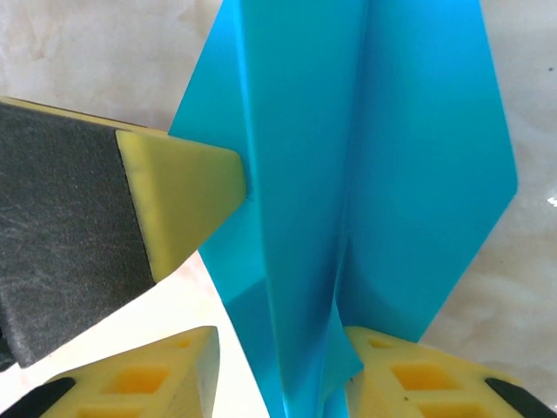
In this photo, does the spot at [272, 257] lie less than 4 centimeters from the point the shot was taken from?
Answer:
Nope.
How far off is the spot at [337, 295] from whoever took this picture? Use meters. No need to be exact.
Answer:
0.09 meters.
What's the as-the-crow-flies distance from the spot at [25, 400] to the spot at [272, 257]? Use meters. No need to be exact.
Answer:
0.05 meters.
